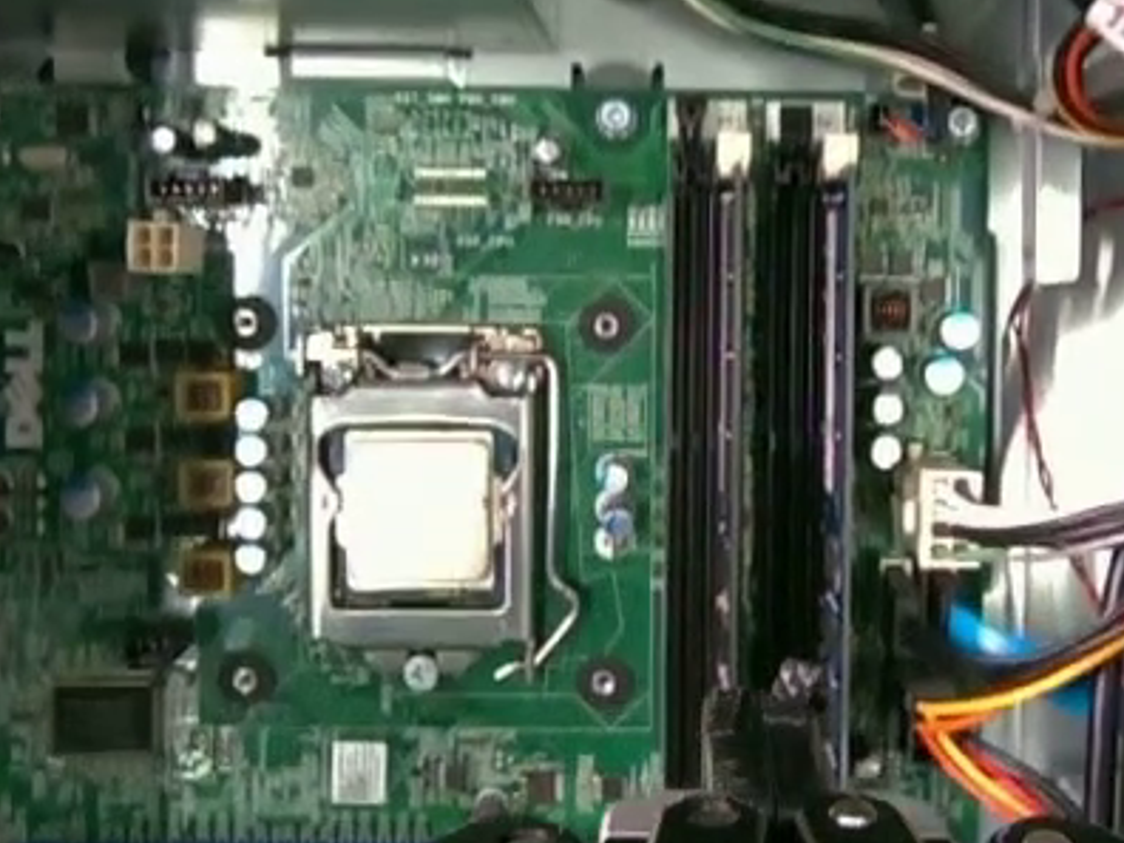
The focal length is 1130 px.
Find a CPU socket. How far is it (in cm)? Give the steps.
Location: (432, 418)
Opposite edges: (432, 327), (432, 651)
Apparent size = 651 - 327 = 324 px
True size ≈ 6.7 cm
Distance = focal length · true size / apparent size = 1130 · 6.7 / 324 = 23.4 cm
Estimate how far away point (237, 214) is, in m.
0.234
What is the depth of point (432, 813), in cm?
23.7
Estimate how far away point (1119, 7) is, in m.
0.169
